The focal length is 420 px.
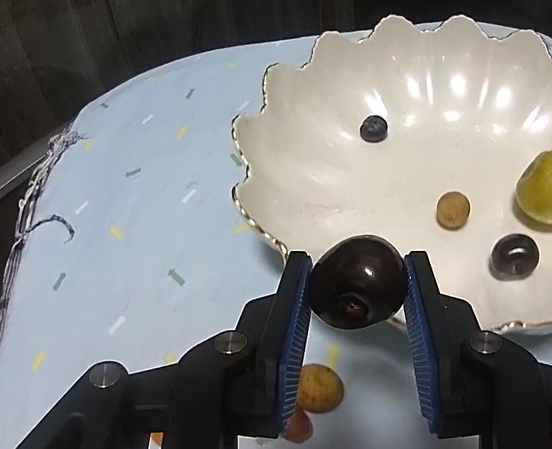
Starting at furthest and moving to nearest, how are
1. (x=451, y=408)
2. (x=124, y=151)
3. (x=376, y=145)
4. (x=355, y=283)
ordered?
(x=124, y=151) > (x=376, y=145) > (x=355, y=283) > (x=451, y=408)

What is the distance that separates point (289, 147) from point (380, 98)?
0.099 metres

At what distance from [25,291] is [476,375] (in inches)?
12.10

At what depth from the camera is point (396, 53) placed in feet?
1.062

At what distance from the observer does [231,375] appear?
78mm

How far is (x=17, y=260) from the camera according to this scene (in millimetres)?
297

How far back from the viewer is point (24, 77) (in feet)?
1.388

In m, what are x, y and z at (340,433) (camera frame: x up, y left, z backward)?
(-0.110, -0.028, -0.199)

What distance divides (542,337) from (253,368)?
0.201m

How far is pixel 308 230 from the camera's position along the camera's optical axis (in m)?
0.260

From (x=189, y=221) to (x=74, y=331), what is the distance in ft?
0.384

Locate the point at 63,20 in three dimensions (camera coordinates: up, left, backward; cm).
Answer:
(22.3, 26.6, -41.5)

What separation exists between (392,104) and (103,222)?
253mm

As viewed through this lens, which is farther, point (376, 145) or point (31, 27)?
point (31, 27)

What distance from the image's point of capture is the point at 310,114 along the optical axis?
0.313 meters

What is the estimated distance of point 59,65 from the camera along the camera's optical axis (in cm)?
44.8

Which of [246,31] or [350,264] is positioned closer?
[350,264]

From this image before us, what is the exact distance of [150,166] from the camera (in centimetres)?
34.6

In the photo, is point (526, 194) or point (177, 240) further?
point (177, 240)

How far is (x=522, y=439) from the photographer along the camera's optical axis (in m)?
0.051

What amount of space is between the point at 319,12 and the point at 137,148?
48.2 centimetres

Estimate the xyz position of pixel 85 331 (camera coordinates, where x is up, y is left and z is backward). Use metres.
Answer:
(-0.074, 0.129, -0.256)

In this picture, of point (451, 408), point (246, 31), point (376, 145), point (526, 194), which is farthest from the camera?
point (246, 31)
